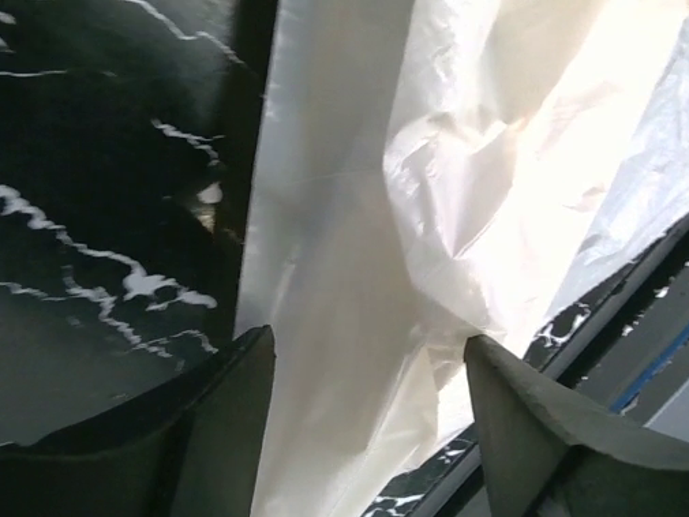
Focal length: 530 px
[INFO] camera depth of pixel (x=352, y=298) (meters): 0.156
[INFO] greater camera distance (pixel (x=467, y=298), pixel (x=298, y=502)): pixel (x=298, y=502)
[INFO] depth of pixel (x=329, y=291) (meters): 0.159
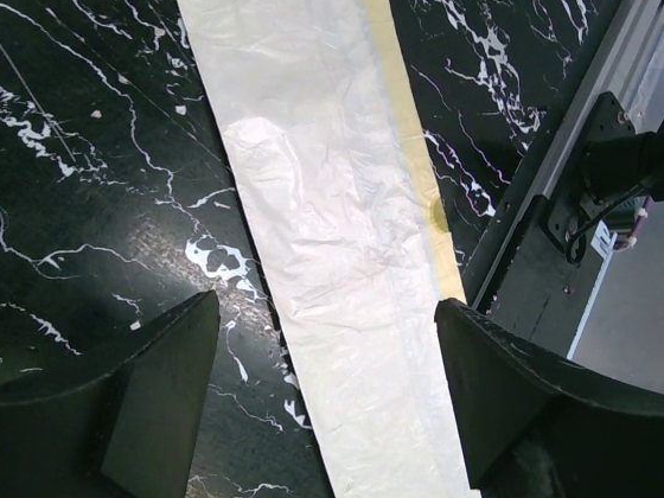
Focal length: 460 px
[INFO] camera depth of pixel (x=548, y=216) (meters): 0.452
[INFO] greater camera distance (pixel (x=50, y=190), pixel (x=620, y=385)): pixel (x=50, y=190)
[INFO] depth of pixel (x=350, y=211) (meters): 0.350
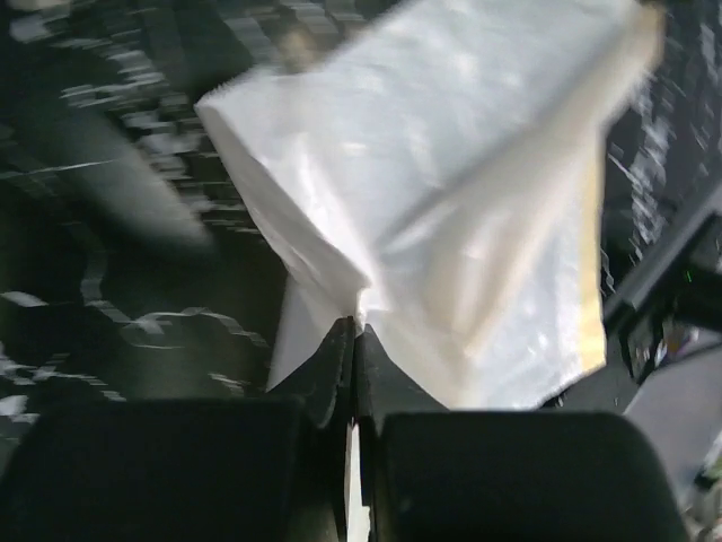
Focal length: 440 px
[INFO] camera depth of pixel (x=358, y=52) (meters): 0.195
[INFO] greater camera distance (pixel (x=31, y=282), pixel (x=545, y=79)): pixel (x=545, y=79)
[INFO] depth of pixel (x=630, y=337) (meters): 0.418
